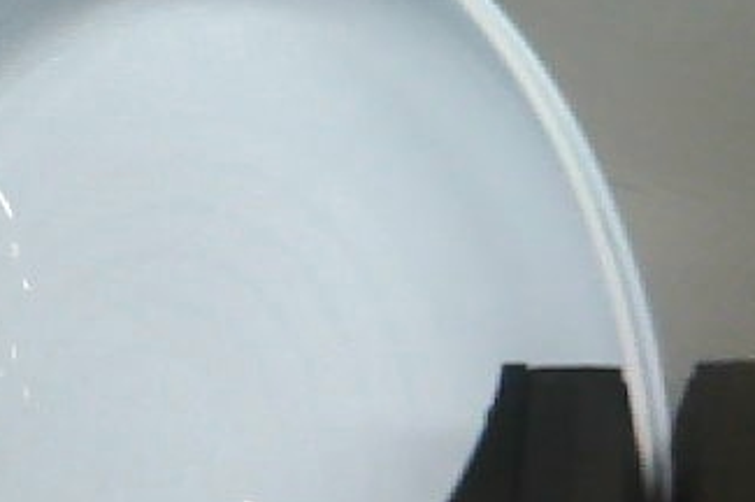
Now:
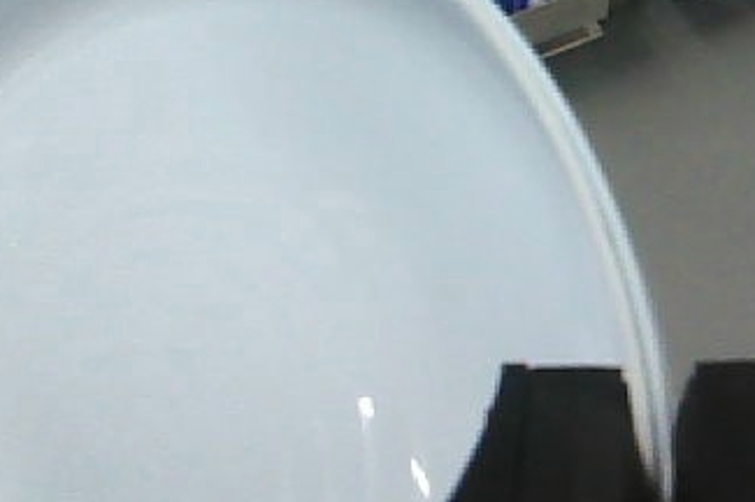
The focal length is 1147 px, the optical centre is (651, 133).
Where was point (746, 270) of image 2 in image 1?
[748, 266]
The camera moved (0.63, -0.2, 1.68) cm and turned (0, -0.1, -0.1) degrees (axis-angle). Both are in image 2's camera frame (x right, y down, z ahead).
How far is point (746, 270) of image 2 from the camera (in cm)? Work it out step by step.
Same point in image 1: (748, 266)
Lens distortion: small
Corrected for the turn = (748, 266) rotated by (0, 0.1, 0.1) degrees = (750, 266)
Shift in x = 750 - 746 = 4 px, too small to triangulate
Depth: about 138.1 cm
